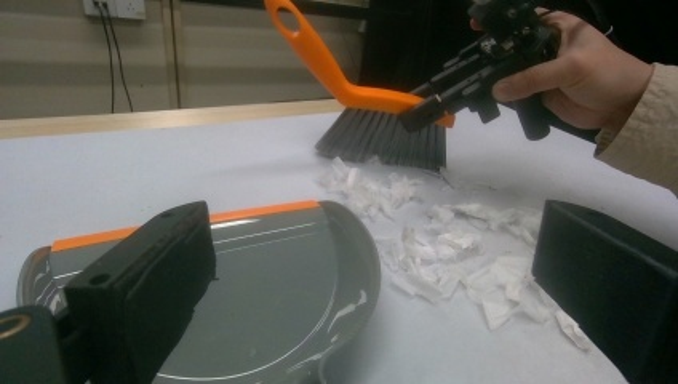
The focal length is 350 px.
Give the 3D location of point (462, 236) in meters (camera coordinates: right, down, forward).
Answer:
(0.102, 0.036, 0.286)

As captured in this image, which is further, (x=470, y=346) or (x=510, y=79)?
(x=510, y=79)

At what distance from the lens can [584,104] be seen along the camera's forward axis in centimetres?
29.1

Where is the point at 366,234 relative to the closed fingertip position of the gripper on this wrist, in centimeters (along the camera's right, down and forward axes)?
(0.8, 2.0, 11.4)

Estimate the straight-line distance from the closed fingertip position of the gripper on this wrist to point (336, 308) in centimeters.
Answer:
11.2

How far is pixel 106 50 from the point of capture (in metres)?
1.15

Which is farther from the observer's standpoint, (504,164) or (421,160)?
(504,164)

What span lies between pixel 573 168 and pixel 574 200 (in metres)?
0.10

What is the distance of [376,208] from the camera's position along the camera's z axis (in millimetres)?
302

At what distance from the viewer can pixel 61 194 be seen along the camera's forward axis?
251 mm

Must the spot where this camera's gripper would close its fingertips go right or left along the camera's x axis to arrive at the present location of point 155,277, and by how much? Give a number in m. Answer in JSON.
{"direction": "left", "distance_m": 0.043}

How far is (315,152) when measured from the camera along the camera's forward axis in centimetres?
37.2

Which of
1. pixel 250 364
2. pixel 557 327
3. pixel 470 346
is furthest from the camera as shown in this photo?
pixel 557 327

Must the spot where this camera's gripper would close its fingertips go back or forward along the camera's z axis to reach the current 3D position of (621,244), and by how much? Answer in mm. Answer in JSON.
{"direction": "back", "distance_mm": 46}

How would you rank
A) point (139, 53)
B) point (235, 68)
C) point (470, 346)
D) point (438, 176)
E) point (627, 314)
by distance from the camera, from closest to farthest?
point (627, 314), point (470, 346), point (438, 176), point (139, 53), point (235, 68)

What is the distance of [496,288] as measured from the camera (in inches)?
9.52

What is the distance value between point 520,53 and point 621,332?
269 mm

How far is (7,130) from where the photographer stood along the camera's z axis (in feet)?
1.12

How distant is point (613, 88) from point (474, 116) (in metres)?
0.31

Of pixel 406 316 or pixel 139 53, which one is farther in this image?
pixel 139 53

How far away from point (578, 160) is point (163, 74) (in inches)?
53.24

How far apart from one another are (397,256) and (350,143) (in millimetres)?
172

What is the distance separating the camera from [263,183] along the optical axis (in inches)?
12.03

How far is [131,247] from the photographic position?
0.215 feet

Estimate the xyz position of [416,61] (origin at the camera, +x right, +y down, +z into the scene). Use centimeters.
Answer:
(32.8, -55.6, 147.1)

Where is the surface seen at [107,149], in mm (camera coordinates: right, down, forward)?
(-209, -39, 311)

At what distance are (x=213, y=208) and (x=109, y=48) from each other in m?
1.22
